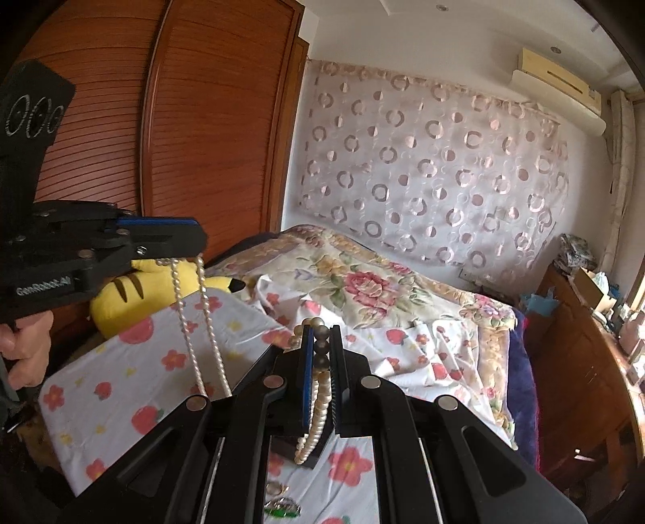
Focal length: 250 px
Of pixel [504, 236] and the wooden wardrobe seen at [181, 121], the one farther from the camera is pixel [504, 236].
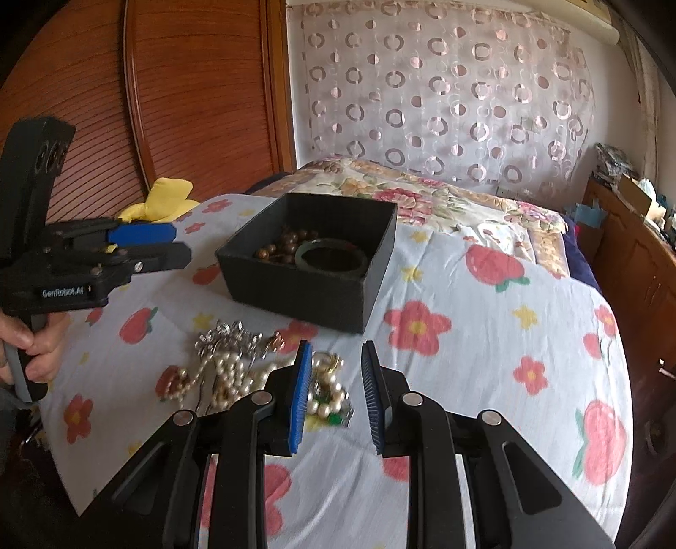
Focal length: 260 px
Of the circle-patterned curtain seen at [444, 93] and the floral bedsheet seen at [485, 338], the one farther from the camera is the circle-patterned curtain.
